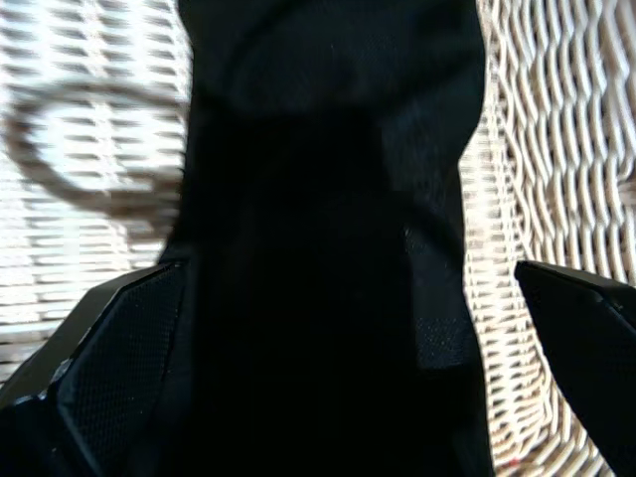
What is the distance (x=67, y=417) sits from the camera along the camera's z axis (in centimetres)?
6.1

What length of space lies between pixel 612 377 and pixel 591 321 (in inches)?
0.41

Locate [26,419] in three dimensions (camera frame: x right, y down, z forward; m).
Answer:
(-0.042, 0.027, 0.056)

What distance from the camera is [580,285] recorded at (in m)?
0.077

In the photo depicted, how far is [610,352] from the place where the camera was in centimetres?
7.2

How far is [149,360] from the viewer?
86 mm

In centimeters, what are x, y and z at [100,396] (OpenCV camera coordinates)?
(-3.9, 2.9, 7.0)

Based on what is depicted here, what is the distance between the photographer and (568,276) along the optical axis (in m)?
0.081

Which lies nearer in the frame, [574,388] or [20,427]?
[20,427]

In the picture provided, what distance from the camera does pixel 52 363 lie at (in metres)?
0.062

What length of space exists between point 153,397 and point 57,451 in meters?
0.027

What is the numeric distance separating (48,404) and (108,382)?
14 millimetres

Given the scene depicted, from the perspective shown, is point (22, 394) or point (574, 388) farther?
point (574, 388)

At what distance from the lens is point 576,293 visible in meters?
0.078

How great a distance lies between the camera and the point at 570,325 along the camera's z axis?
0.080 metres

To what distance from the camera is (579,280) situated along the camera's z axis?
78 millimetres

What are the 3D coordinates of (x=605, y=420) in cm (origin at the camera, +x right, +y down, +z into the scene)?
(5.5, 3.5, 7.3)
